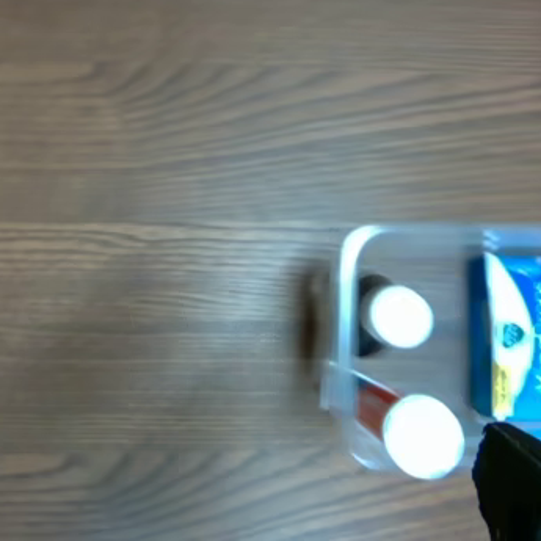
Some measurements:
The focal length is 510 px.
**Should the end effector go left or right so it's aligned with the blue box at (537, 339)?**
Pretty sure it's right.

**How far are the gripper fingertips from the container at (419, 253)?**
12.6 inches, roughly.

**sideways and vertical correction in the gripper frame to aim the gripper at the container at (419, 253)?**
Go 5.5 inches to the right and 3.6 inches down.

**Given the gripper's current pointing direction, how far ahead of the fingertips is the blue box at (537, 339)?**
The blue box at (537, 339): 8.5 inches.

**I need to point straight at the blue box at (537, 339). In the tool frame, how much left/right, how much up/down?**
The alignment correction needed for the blue box at (537, 339) in the gripper's frame is 8.2 inches to the right and 5.1 inches down.

